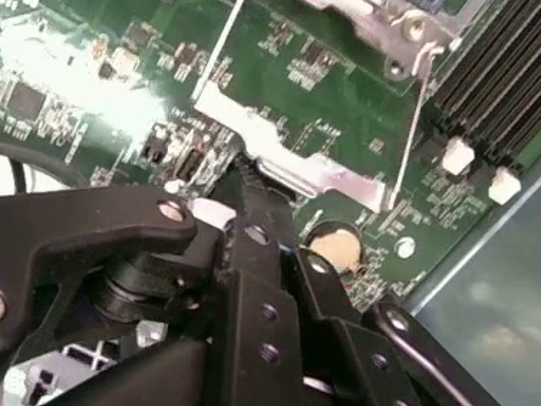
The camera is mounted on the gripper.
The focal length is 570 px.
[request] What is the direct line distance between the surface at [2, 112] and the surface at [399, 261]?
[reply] 157 millimeters
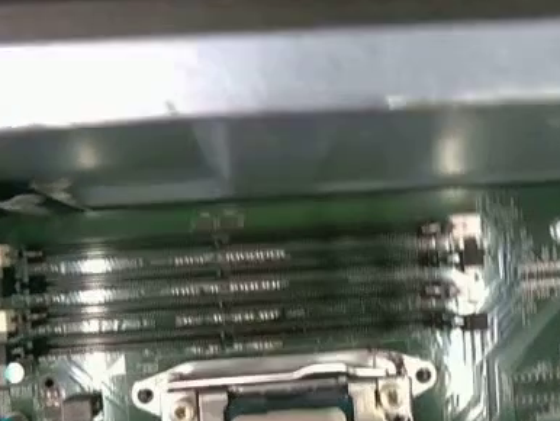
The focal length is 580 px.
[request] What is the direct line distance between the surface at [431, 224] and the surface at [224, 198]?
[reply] 70 millimeters
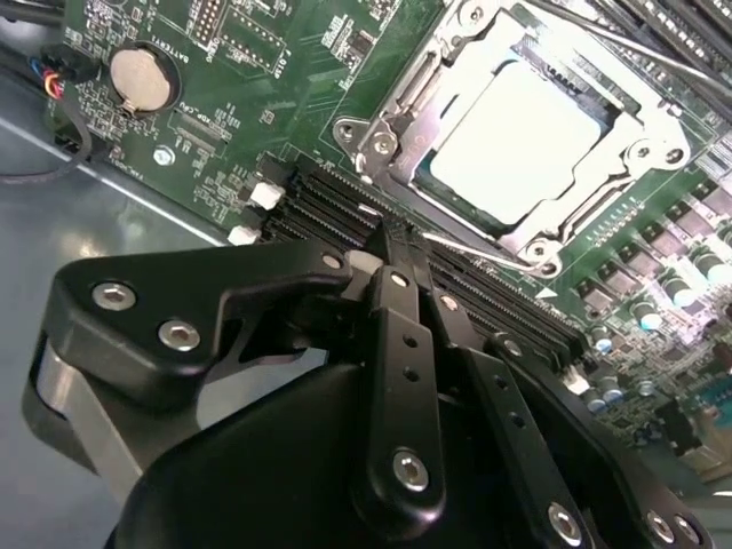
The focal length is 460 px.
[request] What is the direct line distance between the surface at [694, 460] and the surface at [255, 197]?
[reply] 214 millimeters
